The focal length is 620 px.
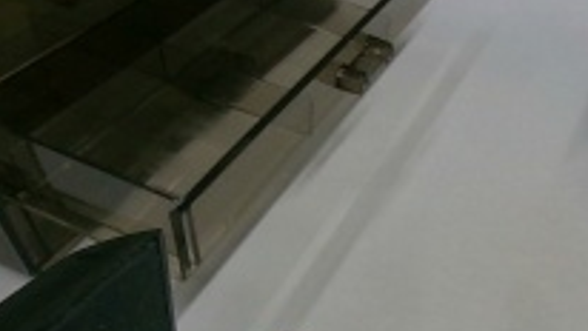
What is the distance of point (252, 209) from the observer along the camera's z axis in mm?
265

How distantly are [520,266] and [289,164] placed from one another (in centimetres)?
11.2

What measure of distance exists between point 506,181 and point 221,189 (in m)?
0.14

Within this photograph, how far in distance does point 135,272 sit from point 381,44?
202 mm

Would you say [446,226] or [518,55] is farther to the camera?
[518,55]

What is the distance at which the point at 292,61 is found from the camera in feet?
1.13

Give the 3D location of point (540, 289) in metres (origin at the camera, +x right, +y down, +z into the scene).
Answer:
(0.095, 0.048, 0.224)

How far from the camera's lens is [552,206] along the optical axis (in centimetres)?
25.7

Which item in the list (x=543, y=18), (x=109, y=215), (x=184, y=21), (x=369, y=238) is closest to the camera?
(x=109, y=215)

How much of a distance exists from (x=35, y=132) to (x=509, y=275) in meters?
0.17

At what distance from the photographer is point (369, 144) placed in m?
0.29

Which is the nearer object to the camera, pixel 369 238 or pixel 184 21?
pixel 369 238

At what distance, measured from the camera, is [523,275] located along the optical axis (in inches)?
9.04

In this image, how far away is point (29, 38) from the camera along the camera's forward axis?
0.21m

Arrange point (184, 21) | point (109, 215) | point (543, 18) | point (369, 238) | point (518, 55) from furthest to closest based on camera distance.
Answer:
point (543, 18), point (518, 55), point (184, 21), point (369, 238), point (109, 215)

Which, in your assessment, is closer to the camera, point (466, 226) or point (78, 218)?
point (78, 218)

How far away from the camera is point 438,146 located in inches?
11.44

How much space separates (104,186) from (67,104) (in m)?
0.05

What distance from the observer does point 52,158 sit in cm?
20.0

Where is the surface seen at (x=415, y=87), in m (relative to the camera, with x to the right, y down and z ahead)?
(0.065, -0.041, 0.327)

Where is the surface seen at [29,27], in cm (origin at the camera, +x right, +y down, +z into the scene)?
(-7.7, -4.1, 21.1)

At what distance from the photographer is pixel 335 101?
0.850ft
